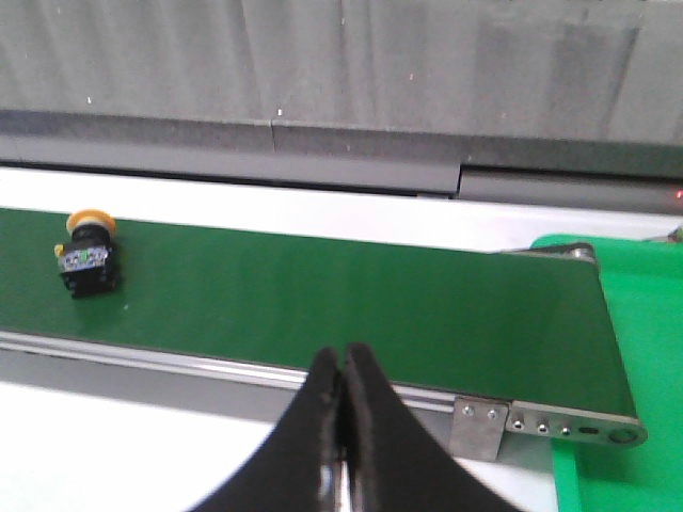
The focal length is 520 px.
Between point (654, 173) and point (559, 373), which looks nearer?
point (559, 373)

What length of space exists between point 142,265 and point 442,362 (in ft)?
0.868

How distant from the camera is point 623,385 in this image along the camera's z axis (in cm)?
34.4

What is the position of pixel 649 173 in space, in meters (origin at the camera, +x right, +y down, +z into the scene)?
(0.333, -0.075, 0.567)

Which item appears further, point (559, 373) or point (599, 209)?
point (599, 209)

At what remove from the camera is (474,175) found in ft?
2.047

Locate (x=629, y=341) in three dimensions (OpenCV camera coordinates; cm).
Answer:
(25.2, 8.5, 46.0)

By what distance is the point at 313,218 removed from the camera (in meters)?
0.618

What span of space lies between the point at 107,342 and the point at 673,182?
23.38 inches

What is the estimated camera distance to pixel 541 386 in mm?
345

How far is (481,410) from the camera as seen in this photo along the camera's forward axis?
344 mm

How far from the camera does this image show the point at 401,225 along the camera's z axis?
23.78 inches

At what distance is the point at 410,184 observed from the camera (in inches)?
25.26

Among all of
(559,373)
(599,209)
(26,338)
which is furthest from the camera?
(599,209)

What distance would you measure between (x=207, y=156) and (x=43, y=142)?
220mm

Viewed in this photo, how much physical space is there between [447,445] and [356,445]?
33.5 centimetres

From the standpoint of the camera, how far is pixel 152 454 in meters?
0.395

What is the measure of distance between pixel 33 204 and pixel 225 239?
0.311 m

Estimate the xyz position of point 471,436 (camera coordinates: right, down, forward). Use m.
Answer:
(0.092, 0.133, 0.364)

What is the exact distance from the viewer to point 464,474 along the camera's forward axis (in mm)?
68

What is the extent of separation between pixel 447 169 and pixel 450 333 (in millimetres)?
284

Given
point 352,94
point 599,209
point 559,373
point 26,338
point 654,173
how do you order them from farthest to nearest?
point 352,94, point 599,209, point 654,173, point 26,338, point 559,373

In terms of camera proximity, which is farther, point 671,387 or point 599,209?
point 599,209
